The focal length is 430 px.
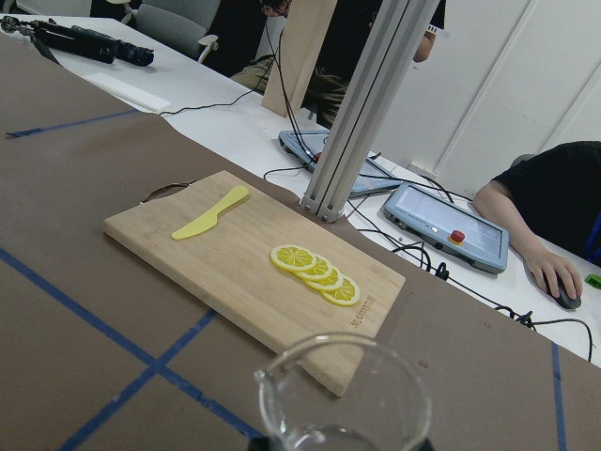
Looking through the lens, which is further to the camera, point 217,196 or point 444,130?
point 444,130

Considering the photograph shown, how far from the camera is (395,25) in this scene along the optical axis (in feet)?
1.79

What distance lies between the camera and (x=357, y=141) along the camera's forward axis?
2.043ft

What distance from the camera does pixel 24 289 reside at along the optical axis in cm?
41.2

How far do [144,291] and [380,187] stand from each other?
74.1 cm

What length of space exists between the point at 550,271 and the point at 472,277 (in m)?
0.21

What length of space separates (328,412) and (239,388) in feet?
0.28

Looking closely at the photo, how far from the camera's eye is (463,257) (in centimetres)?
95.8

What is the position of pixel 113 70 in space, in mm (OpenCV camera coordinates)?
(-520, -423, 1198)

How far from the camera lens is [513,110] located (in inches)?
88.71

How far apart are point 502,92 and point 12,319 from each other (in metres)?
2.39

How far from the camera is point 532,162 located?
4.084ft

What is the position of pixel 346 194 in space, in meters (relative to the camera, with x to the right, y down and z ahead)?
(0.070, -0.046, 0.667)

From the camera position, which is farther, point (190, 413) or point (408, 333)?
point (408, 333)

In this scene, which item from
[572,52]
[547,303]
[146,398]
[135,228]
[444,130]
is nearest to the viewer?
[146,398]

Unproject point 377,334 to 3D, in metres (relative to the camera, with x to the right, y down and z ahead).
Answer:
(0.091, 0.134, 0.526)

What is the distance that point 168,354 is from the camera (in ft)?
1.34

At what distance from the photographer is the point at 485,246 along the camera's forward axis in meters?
1.00

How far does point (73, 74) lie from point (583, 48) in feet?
7.23

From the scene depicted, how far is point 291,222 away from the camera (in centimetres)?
63.3

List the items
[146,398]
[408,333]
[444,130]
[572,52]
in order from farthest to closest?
[444,130]
[572,52]
[408,333]
[146,398]

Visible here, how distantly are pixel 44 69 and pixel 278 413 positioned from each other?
785mm

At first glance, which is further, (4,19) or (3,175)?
(4,19)
